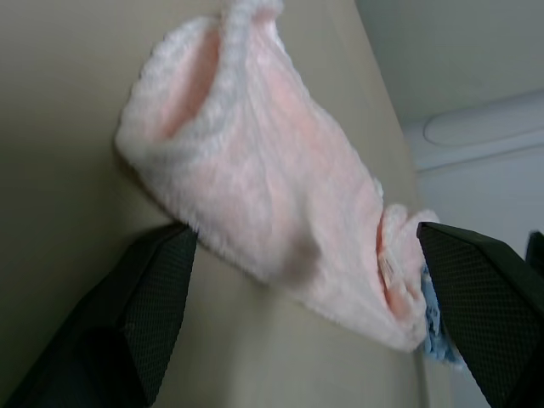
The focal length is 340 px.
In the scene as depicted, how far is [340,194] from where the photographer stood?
0.688ft

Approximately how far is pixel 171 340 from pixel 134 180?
0.039m

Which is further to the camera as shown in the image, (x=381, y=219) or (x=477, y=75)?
(x=477, y=75)

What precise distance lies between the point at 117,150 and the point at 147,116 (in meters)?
0.011

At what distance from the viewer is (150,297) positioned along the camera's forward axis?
6.7 cm

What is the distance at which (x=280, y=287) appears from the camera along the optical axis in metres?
0.140

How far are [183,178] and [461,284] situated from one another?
7.3cm

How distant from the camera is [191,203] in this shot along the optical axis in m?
0.086

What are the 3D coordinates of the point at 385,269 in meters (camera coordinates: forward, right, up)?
(0.251, 0.085, -0.049)

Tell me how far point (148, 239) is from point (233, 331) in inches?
1.98

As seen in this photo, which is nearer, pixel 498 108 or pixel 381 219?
pixel 381 219

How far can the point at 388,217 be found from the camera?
11.04 inches

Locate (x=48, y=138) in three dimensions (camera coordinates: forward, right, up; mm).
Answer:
(70, -47, 14)

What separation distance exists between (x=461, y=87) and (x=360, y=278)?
2.886 ft

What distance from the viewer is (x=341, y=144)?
22.0 centimetres

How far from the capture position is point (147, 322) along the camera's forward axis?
0.066 m

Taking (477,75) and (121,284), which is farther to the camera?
(477,75)

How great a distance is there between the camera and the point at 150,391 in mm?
67

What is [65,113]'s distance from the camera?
7.3 centimetres

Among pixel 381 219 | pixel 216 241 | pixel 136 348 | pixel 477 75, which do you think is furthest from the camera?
pixel 477 75

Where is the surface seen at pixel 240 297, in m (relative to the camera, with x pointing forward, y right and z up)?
(0.116, -0.011, -0.032)

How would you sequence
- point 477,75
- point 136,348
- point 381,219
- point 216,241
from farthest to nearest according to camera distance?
point 477,75 > point 381,219 > point 216,241 > point 136,348

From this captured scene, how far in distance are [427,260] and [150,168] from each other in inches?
3.23
